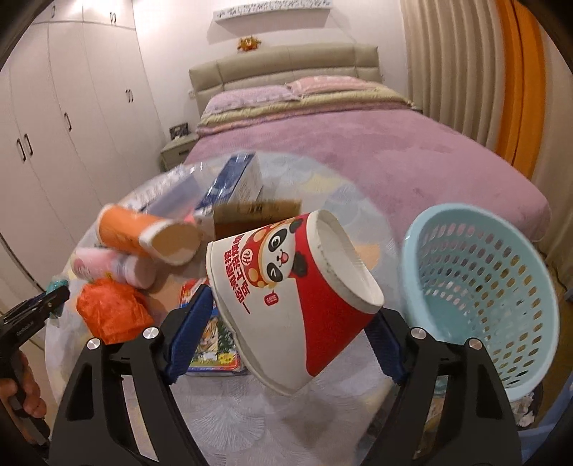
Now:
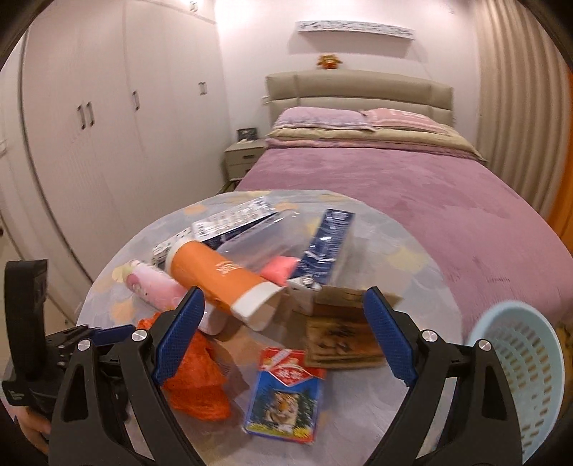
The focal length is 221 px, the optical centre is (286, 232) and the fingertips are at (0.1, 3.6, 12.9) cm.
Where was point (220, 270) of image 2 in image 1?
[132, 217]
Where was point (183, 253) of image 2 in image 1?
[105, 215]
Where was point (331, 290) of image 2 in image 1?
[222, 207]
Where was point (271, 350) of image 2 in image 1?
[189, 283]
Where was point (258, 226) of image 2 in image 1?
[174, 185]
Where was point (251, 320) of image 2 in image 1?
[153, 246]
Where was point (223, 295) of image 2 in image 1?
[132, 233]
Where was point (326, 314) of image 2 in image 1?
[230, 234]
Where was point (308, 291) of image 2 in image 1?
[211, 219]
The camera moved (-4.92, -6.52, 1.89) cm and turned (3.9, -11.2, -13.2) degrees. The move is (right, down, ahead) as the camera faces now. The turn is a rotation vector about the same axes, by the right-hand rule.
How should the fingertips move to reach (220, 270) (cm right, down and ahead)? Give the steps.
In image 1: (132, 217)
Lens distortion: too large to triangulate
Estimated depth ≈ 18.7 cm
Right of the camera ≈ -5.8 cm
Down from the camera ≈ 3.3 cm
From the fingertips = (right, down, depth) - fingertips = (-5.8, 3.3, 18.7) - (0.1, 3.6, 12.9) = (-5.9, -0.3, 5.8) cm
Between the fingers? no
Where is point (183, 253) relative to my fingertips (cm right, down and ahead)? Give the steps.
In image 1: (105, 215)
Lens distortion: too large to triangulate
Estimated depth ≈ 20.0 cm
Right of the camera ≈ -10.0 cm
Down from the camera ≈ 2.0 cm
From the fingertips = (right, down, depth) - fingertips = (-10.0, 2.0, 20.0) - (0.1, 3.6, 12.9) = (-10.1, -1.6, 7.1) cm
Between the fingers? no
